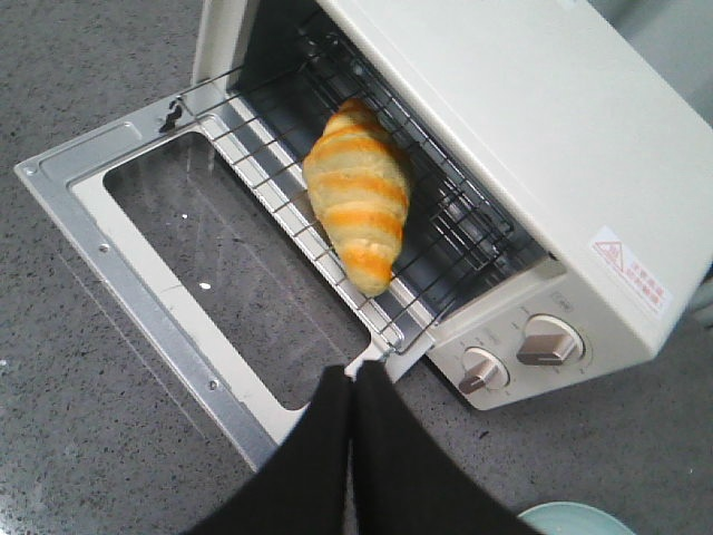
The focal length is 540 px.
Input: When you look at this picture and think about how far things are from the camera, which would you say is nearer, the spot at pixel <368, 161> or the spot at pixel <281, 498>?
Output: The spot at pixel <281, 498>
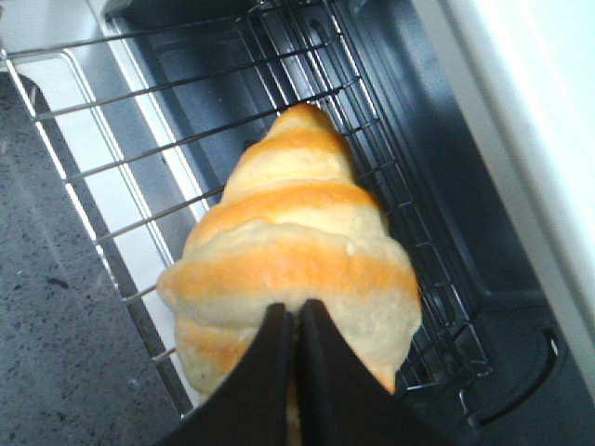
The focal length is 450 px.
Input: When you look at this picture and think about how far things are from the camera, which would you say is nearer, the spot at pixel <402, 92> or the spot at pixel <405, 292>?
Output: The spot at pixel <405, 292>
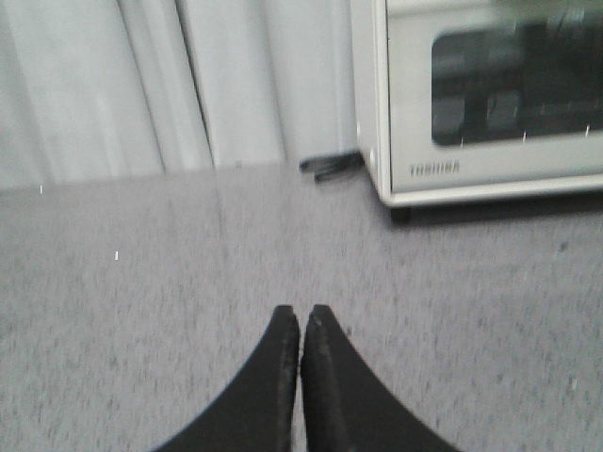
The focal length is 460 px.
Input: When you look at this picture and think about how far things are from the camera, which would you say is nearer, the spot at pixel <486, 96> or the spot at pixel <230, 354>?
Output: The spot at pixel <230, 354>
